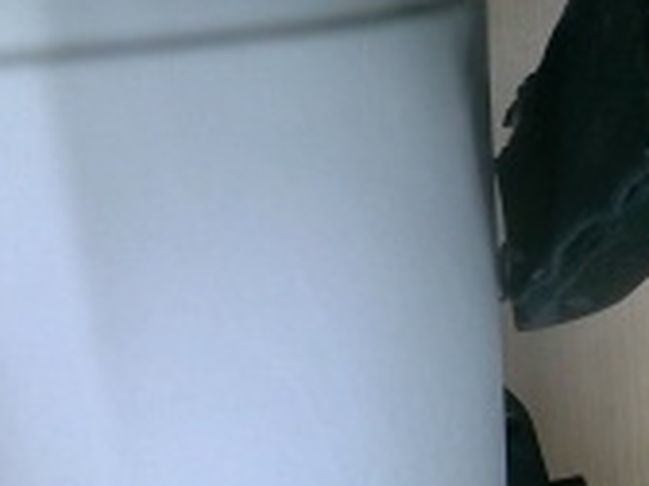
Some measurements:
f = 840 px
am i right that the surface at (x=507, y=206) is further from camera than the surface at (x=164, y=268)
Yes

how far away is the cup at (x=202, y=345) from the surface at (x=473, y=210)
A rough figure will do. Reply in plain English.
Around 3 centimeters, point to point.

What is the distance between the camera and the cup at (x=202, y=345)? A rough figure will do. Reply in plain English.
I'd estimate 7 centimeters.

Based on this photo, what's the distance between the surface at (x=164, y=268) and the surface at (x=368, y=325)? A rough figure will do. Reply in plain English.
About 2 centimeters, straight-line.

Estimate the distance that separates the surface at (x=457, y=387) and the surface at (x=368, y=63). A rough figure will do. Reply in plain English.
3 centimeters

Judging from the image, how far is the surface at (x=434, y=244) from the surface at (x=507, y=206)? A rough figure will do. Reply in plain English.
approx 2 centimeters

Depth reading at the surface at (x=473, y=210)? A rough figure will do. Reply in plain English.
About 8 centimeters.

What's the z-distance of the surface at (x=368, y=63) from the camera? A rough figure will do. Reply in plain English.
Roughly 7 centimeters.

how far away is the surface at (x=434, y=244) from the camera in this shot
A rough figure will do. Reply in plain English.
8 centimeters, roughly.

